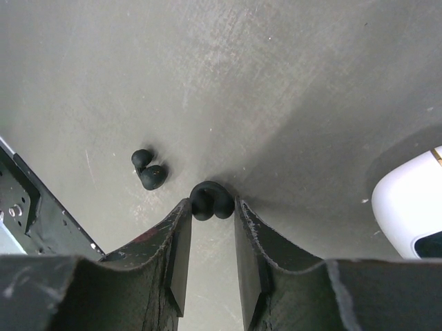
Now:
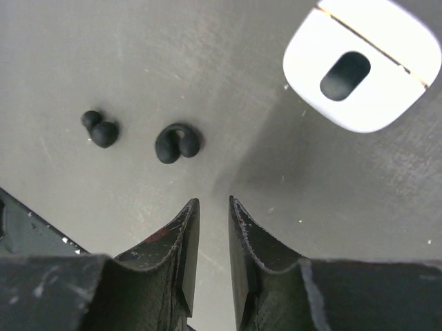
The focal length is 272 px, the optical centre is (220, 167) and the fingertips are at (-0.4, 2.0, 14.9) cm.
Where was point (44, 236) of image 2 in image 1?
[74, 235]
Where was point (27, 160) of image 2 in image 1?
[68, 165]
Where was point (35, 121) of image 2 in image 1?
[82, 134]
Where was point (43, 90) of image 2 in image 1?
[96, 109]
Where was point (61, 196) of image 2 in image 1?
[96, 208]
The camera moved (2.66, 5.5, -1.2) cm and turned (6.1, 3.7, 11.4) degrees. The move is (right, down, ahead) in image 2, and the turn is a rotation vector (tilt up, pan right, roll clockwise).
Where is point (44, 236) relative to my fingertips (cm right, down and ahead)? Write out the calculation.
In image 1: (74, 235)
Lens distortion: small
Corrected for the turn = (74, 235) rotated by (-6.1, -3.7, -11.4) degrees = (65, 302)
Disparity in y = 302 − 236 = 66 px
Pixels from centre = 302 − 167 = 135 px
Depth = (focal length × move down − pixels from centre × move ahead) ÷ disparity = (272 × 5.5 − 135 × (-1.2)) ÷ 66 = (1496 − (-162)) ÷ 66 = 1658 ÷ 66 = 25.1 cm
Right of the camera ≈ -16.5 cm
Down from the camera ≈ 6.5 cm
Offset = (right, down, depth) − fingertips = (-16.5, 6.5, 25.1) − (-0.4, 2.0, 14.9) = (-16.1, 4.5, 10.2) cm
Is that point where the fingertips would close? no
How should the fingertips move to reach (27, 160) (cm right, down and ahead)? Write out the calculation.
In image 1: (68, 165)
Lens distortion: small
Corrected for the turn = (68, 165) rotated by (-6.1, -3.7, -11.4) degrees = (48, 228)
Disparity in y = 228 − 160 = 68 px
Pixels from centre = 228 − 167 = 61 px
Depth = (focal length × move down − pixels from centre × move ahead) ÷ disparity = (272 × 5.5 − 61 × (-1.2)) ÷ 68 = (1496 − (-73.2)) ÷ 68 = 1569.2 ÷ 68 = 23.1 cm
Right of the camera ≈ -16.7 cm
Down from the camera ≈ -0.6 cm
Offset = (right, down, depth) − fingertips = (-16.7, -0.6, 23.1) − (-0.4, 2.0, 14.9) = (-16.3, -2.6, 8.2) cm
Is that point where the fingertips would close? no
